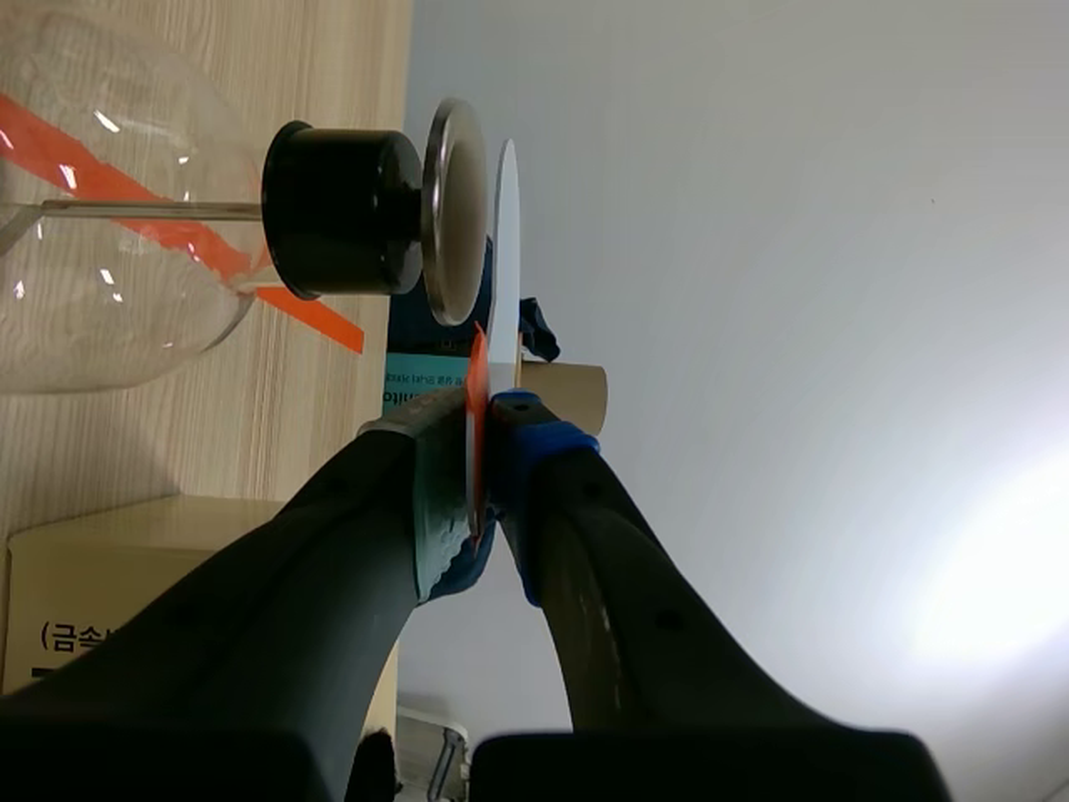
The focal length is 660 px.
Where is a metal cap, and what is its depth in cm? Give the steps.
Location: (448, 208)
Opposite edges: (455, 99), (455, 324)
Size in the image = 324 − 99 = 225 px
Real size ≈ 4.7 cm
Depth = focal length × real size / size in the image = 660 × 4.7 / 225 = 13.8 cm
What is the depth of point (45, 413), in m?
0.224
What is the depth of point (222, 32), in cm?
31.6
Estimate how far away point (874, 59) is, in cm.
87.6
